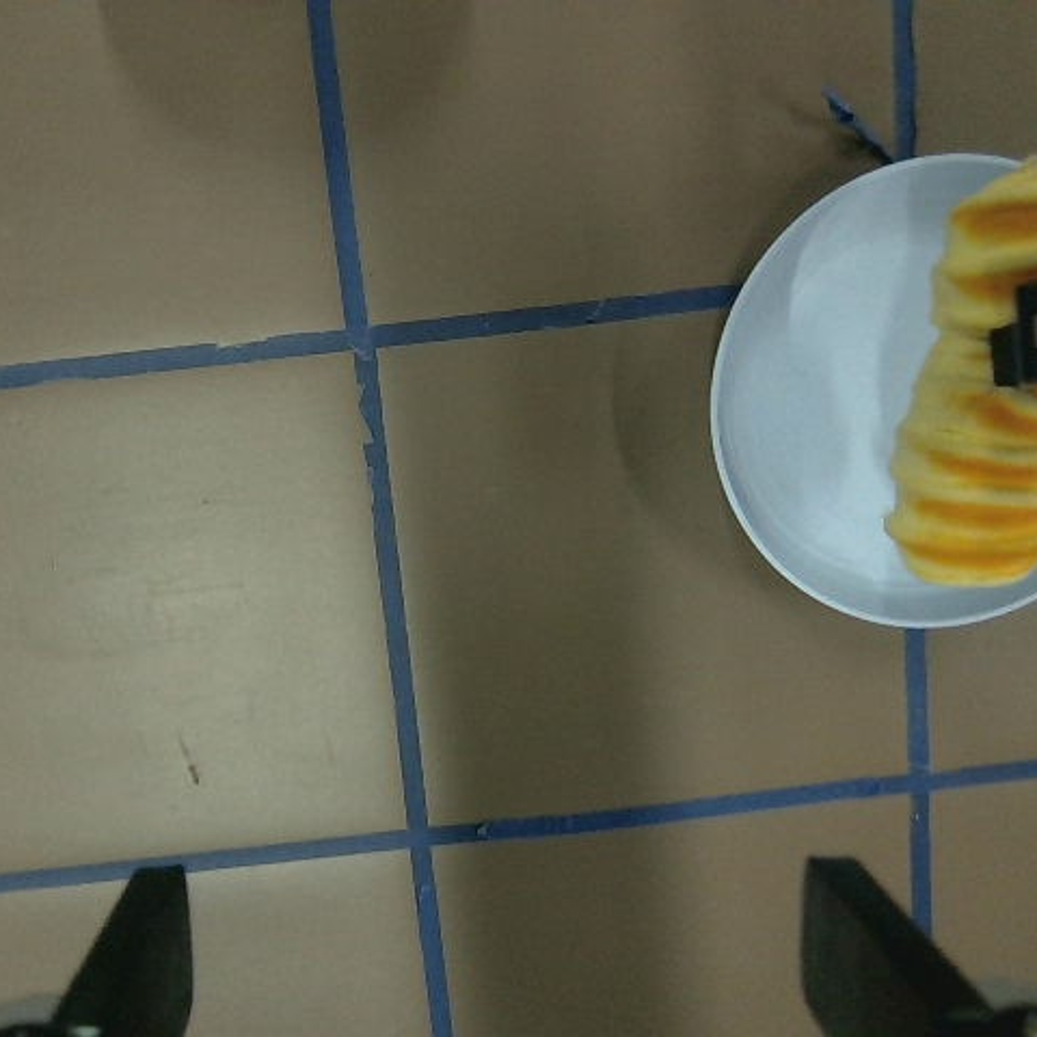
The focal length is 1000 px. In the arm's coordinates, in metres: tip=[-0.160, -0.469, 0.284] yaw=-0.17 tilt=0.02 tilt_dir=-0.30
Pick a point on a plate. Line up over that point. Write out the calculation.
Plate: at (817, 431)
Spot straight below the gripper: (430, 572)
Error right in the picture: about 0.174 m
Error up in the picture: about 0.059 m
Picture right, in the arm's axes = (cos(yaw), sin(yaw)) = (cos(-0.17), sin(-0.17)) = (0.986, -0.169)
Picture up, in the arm's axes = (-sin(yaw), cos(yaw)) = (0.169, 0.986)
Move = error right * picture right + error up * picture up = 0.174 * (0.986, -0.169) + 0.059 * (0.169, 0.986) = (0.182, 0.029) m
New position = tip + move = (-0.160, -0.469) + (0.182, 0.029) = (0.022, -0.440) m
Distance to move = sqrt(0.182^2 + 0.029^2) = 0.184 m
Lined up already (within 0.02 m)? 0.184 >= 0.02, so no
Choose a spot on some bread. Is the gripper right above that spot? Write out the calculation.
Bread: at (990, 409)
Spot straight below the gripper: (430, 572)
Error right in the picture: about 0.196 m
Error up in the picture: about 0.069 m
Picture right, in the arm's axes = (cos(yaw), sin(yaw)) = (cos(-0.17), sin(-0.17)) = (0.986, -0.169)
Picture up, in the arm's axes = (-sin(yaw), cos(yaw)) = (0.169, 0.986)
Move = error right * picture right + error up * picture up = 0.196 * (0.986, -0.169) + 0.069 * (0.169, 0.986) = (0.205, 0.035) m
New position = tip + move = (-0.160, -0.469) + (0.205, 0.035) = (0.045, -0.434) m
Distance to move = sqrt(0.205^2 + 0.035^2) = 0.208 m
Lined up (within 0.02 m)? 0.208 >= 0.02, so no
